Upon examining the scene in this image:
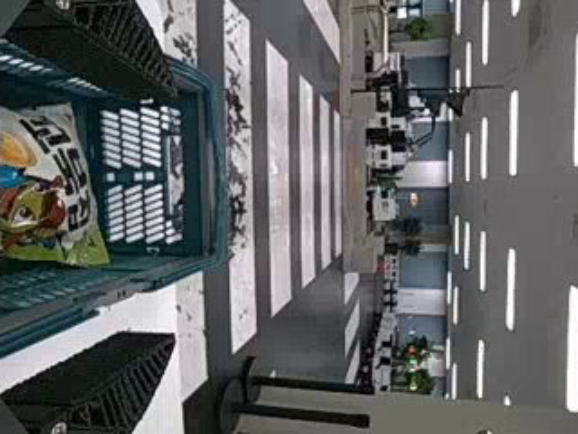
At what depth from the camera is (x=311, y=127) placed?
4489mm

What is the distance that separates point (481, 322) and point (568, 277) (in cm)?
455.0

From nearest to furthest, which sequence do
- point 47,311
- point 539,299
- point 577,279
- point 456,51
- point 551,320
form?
point 47,311 → point 577,279 → point 551,320 → point 539,299 → point 456,51

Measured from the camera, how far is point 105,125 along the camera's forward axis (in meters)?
0.477

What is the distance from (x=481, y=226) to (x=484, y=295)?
1503 mm

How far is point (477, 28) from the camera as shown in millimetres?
8444

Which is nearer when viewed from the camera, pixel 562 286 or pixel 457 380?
pixel 562 286

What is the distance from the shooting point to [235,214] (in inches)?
102.68

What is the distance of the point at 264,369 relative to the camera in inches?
123.06

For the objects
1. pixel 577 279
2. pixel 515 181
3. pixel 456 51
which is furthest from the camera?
pixel 456 51

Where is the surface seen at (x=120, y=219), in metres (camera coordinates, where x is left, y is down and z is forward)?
(0.199, 0.003, 0.484)

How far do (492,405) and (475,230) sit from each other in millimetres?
6854

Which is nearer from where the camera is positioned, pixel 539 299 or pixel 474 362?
pixel 539 299

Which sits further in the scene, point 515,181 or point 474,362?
point 474,362

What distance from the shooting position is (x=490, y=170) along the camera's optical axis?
24.001 feet

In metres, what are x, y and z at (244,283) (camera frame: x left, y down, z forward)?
(0.297, 0.455, 2.740)

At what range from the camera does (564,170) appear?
12.474 ft

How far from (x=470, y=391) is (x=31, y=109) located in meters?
10.131

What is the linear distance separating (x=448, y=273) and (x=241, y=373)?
1185.9 centimetres

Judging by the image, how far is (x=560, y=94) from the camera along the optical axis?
392.3 cm

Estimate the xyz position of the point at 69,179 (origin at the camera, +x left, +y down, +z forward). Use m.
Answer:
(0.193, -0.033, 0.364)

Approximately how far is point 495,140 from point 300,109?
4644 mm

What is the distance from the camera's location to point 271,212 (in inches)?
127.99
